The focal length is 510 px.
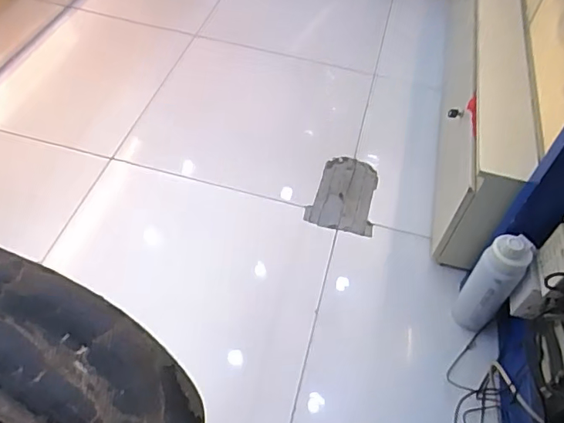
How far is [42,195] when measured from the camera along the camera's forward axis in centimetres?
139.7

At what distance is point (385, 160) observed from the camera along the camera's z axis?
6.561ft

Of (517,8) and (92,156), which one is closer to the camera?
(92,156)

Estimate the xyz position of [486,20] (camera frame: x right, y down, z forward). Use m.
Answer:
(0.631, -0.589, 1.563)

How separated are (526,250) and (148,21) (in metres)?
1.39

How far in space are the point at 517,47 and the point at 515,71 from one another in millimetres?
69

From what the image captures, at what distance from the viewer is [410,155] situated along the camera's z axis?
1959mm

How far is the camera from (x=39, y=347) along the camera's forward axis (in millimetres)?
263

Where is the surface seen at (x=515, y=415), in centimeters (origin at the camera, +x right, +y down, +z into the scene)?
(39.9, 34.8, 86.4)

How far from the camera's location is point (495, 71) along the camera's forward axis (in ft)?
5.08

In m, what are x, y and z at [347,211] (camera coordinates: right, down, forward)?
(0.162, 0.001, 1.253)

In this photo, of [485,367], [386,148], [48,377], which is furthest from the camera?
[386,148]

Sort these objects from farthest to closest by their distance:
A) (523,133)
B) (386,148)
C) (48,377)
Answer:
(386,148), (523,133), (48,377)

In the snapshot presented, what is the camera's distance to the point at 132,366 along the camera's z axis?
26.9 cm

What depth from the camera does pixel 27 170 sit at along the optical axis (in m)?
1.37

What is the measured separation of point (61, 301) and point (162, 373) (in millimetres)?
69

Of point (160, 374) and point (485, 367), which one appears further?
point (485, 367)

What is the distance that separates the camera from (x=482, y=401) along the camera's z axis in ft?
3.19

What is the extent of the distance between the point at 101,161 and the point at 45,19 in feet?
1.94

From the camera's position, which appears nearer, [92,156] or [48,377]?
[48,377]

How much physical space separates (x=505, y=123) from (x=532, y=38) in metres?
0.27

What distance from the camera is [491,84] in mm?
1560

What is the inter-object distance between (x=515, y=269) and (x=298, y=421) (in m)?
0.85
